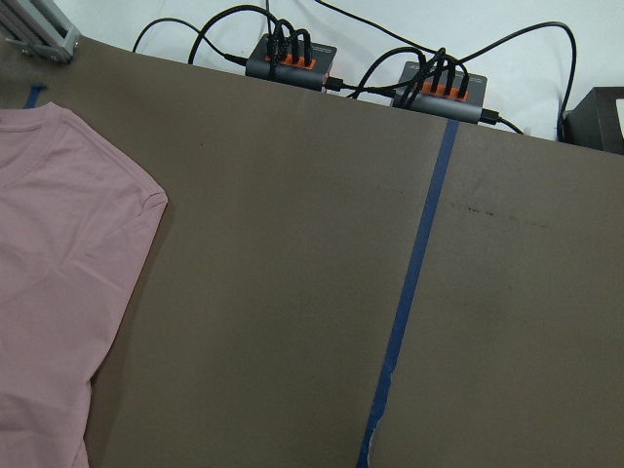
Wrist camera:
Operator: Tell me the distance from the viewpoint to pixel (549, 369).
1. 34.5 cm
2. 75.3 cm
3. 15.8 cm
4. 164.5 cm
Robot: 1. 34.5 cm
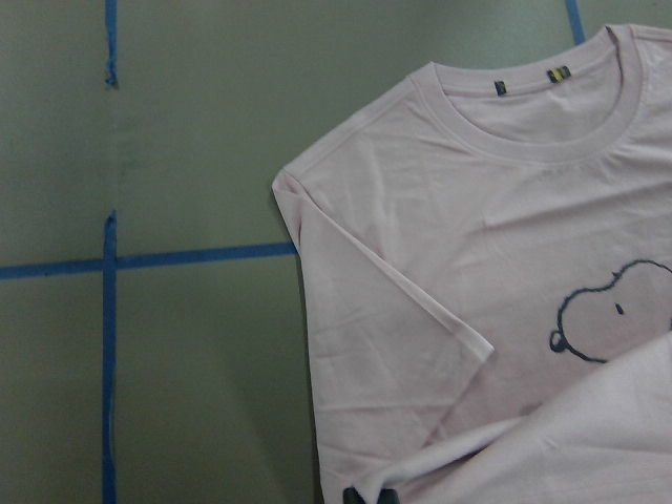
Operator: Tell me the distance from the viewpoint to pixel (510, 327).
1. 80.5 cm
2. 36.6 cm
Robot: 2. 36.6 cm
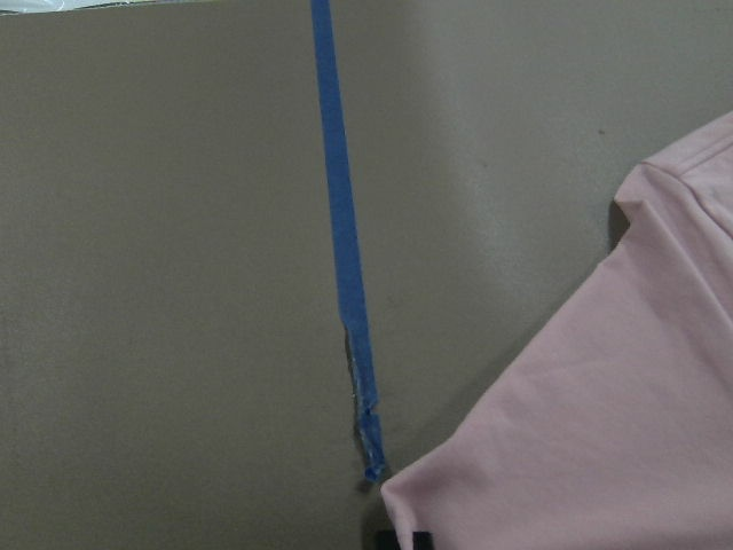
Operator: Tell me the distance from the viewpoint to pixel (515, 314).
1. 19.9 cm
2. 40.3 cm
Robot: 1. 19.9 cm
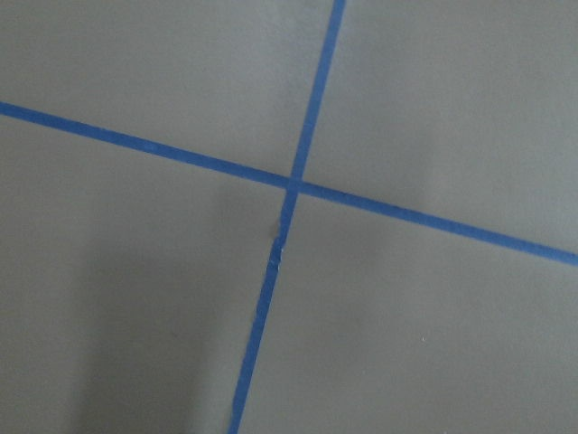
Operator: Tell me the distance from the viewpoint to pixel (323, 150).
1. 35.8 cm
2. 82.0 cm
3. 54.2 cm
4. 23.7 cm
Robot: 1. 35.8 cm
